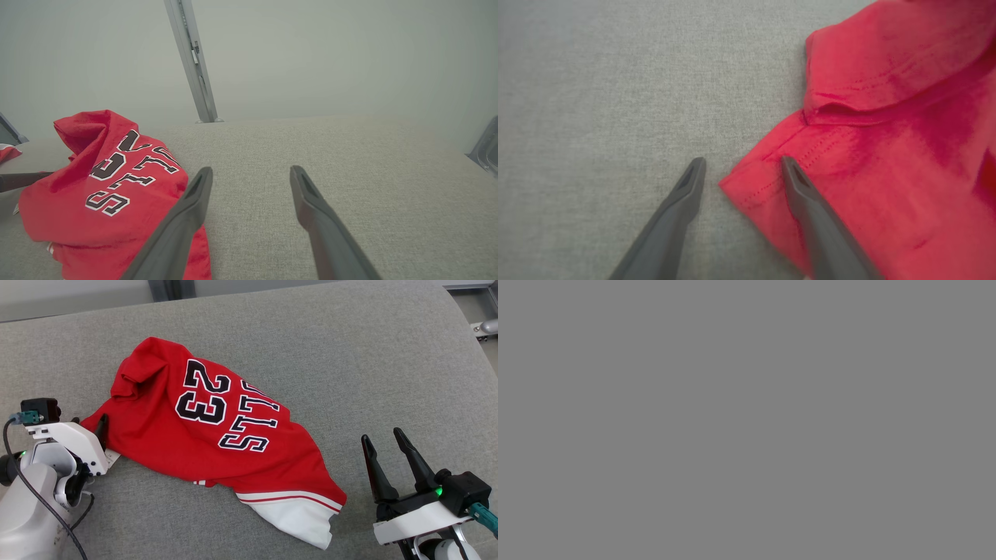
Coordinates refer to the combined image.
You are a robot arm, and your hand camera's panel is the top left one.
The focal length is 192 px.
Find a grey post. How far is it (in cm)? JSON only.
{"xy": [193, 62], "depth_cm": 61.8}
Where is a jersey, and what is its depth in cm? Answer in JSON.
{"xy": [97, 194], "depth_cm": 20.1}
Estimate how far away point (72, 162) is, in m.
0.273
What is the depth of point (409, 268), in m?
0.156
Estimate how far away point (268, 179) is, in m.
0.252
